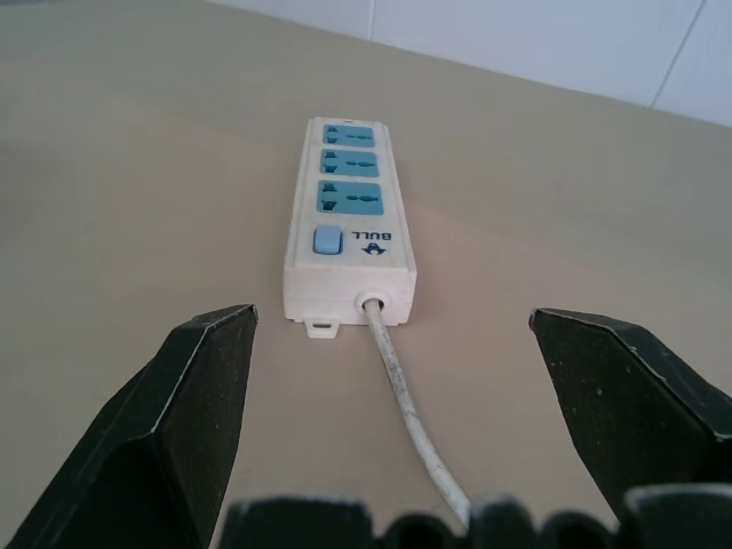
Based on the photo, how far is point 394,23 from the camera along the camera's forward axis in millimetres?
612

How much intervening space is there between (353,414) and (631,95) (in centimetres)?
53.8

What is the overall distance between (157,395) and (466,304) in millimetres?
209

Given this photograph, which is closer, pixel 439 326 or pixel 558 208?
pixel 439 326

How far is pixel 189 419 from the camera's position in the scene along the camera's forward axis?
0.065 m

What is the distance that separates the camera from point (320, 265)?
0.669 ft

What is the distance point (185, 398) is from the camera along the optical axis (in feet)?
0.212

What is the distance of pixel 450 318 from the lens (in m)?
0.242

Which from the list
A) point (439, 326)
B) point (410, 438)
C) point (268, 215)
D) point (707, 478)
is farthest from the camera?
point (268, 215)

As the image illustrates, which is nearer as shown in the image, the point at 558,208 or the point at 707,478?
the point at 707,478

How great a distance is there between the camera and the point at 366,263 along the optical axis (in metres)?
0.208

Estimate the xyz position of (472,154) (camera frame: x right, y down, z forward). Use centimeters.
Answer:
(10.0, -10.6, 40.0)

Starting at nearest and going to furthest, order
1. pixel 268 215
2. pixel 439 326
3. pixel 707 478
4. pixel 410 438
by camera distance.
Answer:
pixel 707 478 → pixel 410 438 → pixel 439 326 → pixel 268 215

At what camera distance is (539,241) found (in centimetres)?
31.2

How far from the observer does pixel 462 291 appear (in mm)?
262

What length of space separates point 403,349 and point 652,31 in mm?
504

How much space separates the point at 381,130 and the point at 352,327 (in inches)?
6.33

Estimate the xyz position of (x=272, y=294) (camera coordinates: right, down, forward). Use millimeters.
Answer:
(-47, 11, 242)

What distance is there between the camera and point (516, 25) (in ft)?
1.791

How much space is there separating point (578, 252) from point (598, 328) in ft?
0.841

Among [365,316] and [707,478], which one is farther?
[365,316]

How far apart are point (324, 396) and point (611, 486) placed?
136 mm

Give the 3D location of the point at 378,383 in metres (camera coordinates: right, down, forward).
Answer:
(0.008, 0.050, 0.205)
